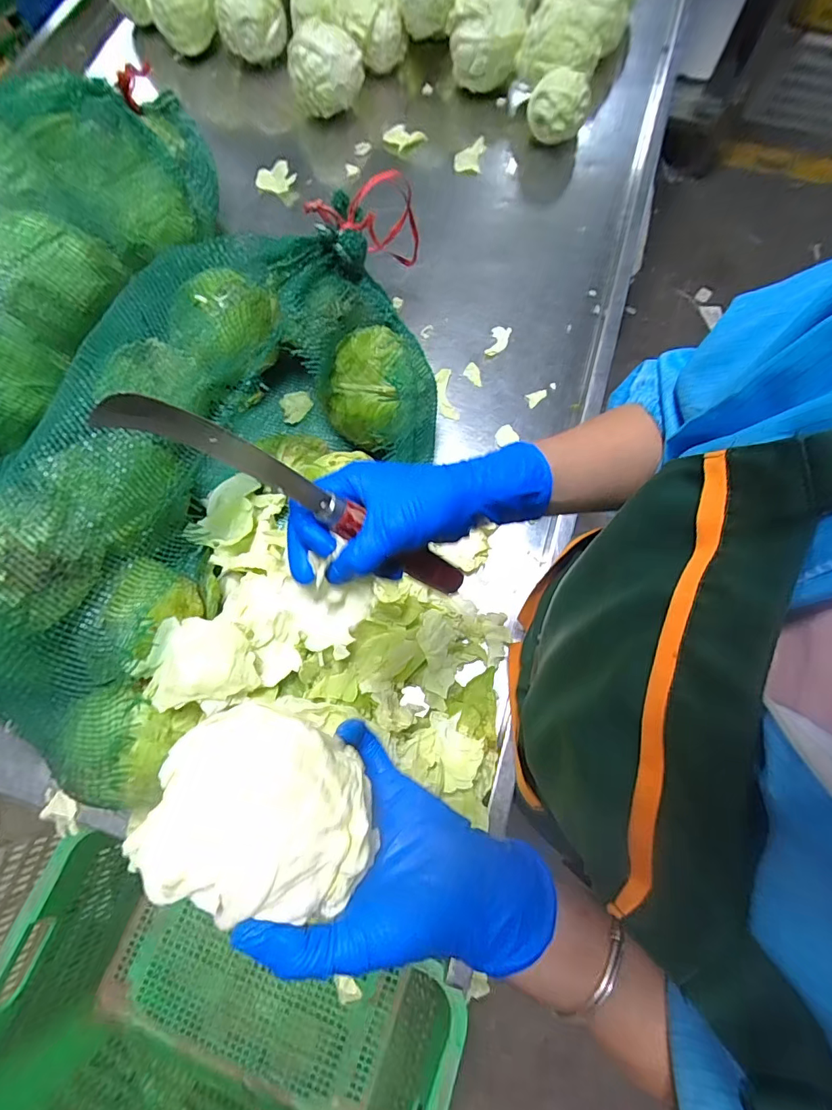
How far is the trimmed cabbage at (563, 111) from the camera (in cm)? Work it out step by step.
Opposite edges: (559, 66), (558, 145)
Physical size across the view ~ 13.1 cm
Size in pixels = sqrt((559 - 558)**2 + (145 - 66)**2) = 79 px
Focal length ~ 470 px
Depth = focal length * physical size / size in pixels = 470 * 13.1 / 79 = 77.9 cm
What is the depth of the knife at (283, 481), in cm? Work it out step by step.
Opposite edges: (102, 400), (462, 572)
Physical size across the view ~ 22.6 cm
Size in pixels = sqrt((462 - 102)**2 + (572 - 400)**2) = 399 px
Depth = focal length * physical size / size in pixels = 470 * 22.6 / 399 = 26.6 cm
